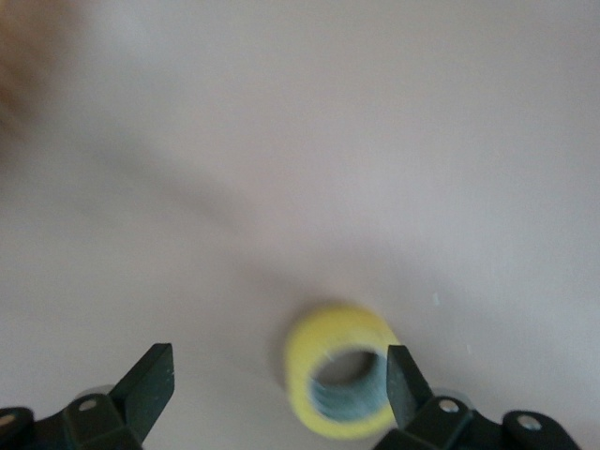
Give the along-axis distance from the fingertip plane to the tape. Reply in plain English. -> Roughly 14.0 centimeters ahead of the tips.
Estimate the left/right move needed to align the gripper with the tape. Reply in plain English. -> My estimate is 4.1 centimeters right.
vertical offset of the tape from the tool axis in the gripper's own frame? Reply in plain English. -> Offset is 10.9 centimeters down.
